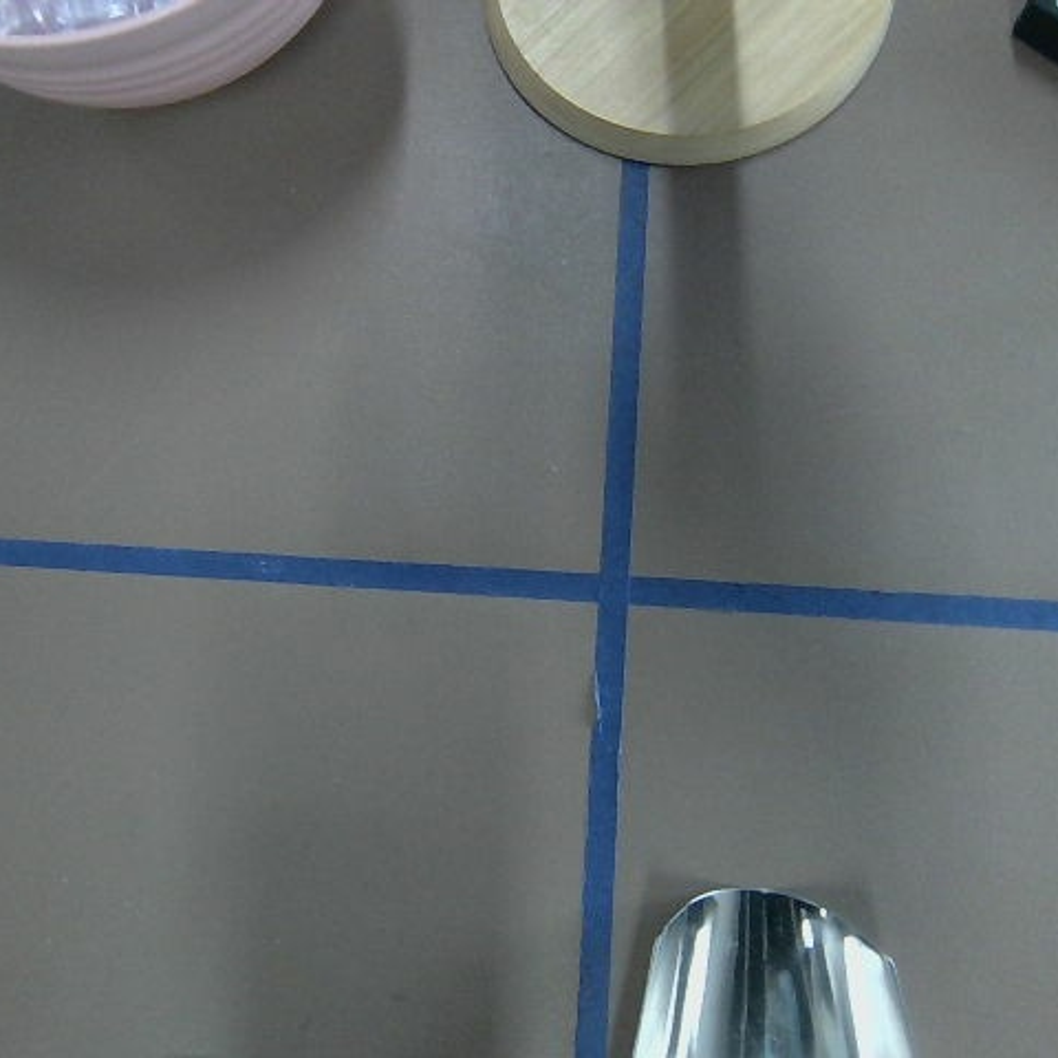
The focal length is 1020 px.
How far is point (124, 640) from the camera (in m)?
0.364
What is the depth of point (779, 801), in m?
0.333
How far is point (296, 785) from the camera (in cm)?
34.9
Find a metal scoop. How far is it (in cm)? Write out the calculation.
Location: (759, 975)
Opposite edges: (651, 973), (895, 973)
Size in the image = 895 - 651 = 244 px
True size ≈ 7.5 cm
Depth = focal length * true size / size in the image = 1020 * 7.5 / 244 = 31.4 cm
